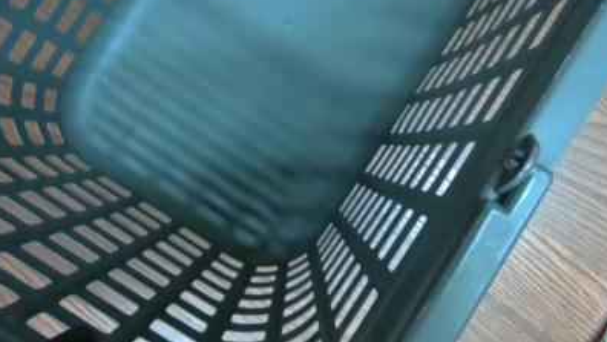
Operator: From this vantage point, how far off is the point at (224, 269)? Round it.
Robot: 38 centimetres
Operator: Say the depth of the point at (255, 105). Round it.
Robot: 43 centimetres
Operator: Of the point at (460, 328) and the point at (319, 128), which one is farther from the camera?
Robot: the point at (319, 128)
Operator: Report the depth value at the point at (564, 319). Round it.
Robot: 43 centimetres
